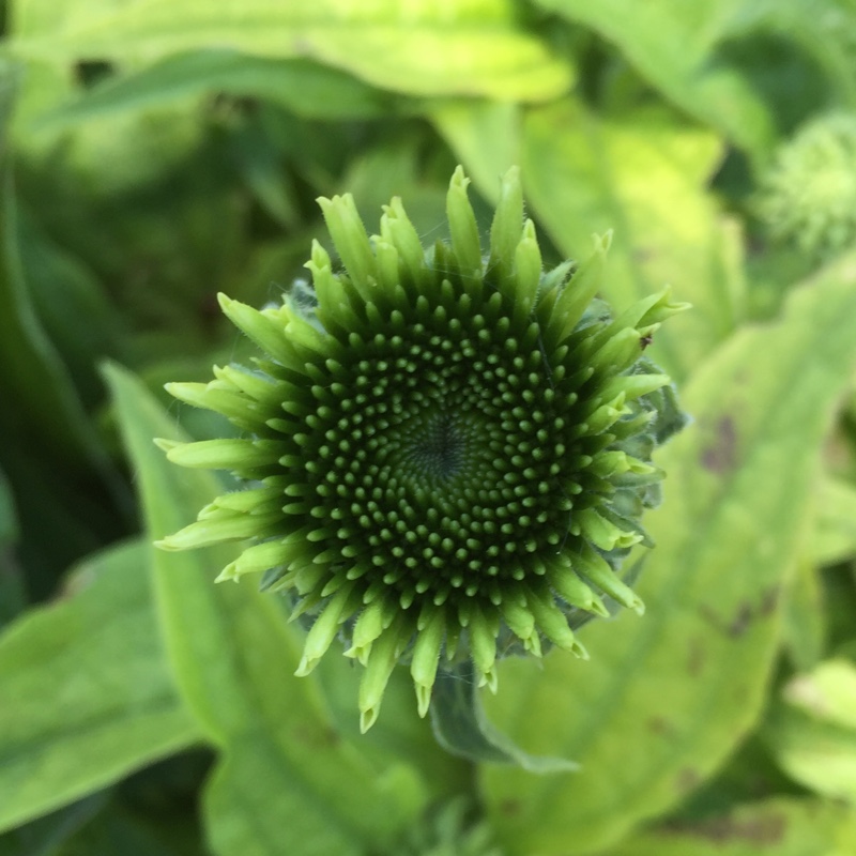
How far is the yellow-green leaf at (639, 214) to the spiky flower disc at (439, 446)? roughly 0.069 m
I'm checking: the spiky flower disc further than 0.06 m from the camera? Yes.
How far back from the lens is the yellow-green leaf at (639, 214)? 0.183 m from the camera.
Report the depth value at the point at (184, 589). Close to 0.152 m.
How much more remote from the camera is the point at (731, 658) than the point at (498, 486)? It's 0.037 m deeper.
How far is the point at (216, 195) from where the picture was taken? 0.210 m or so.
Estimate the real-world distance between the point at (216, 195) and the point at (498, 486). Estimated: 0.101 m.
